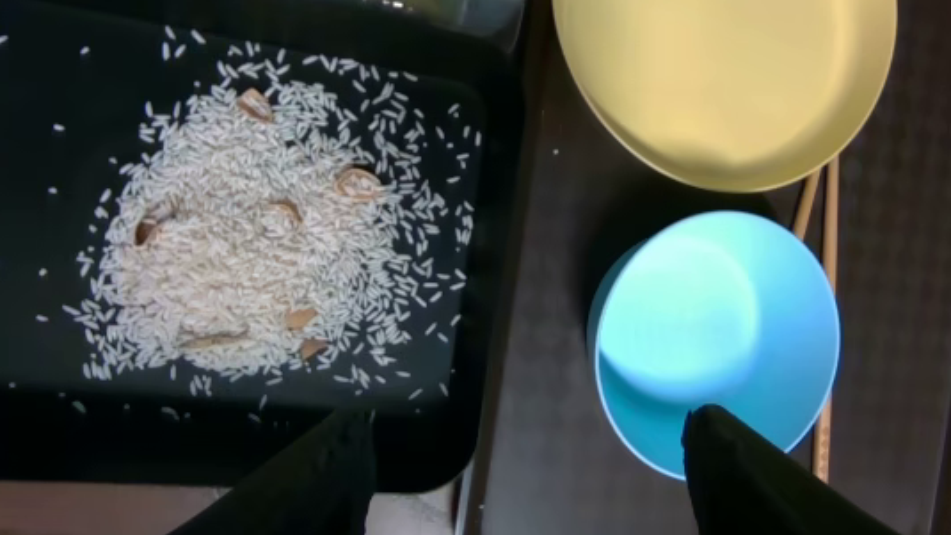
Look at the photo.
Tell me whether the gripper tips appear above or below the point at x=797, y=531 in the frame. Above
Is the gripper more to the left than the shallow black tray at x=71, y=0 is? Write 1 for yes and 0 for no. 0
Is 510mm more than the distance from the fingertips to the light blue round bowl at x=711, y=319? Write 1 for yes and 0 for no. 1
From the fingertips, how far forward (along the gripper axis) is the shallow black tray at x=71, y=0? Roughly 171mm
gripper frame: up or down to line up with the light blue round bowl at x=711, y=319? Down
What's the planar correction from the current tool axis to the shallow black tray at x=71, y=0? Left: 179mm; up: 55mm
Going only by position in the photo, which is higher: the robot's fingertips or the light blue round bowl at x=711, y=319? The light blue round bowl at x=711, y=319
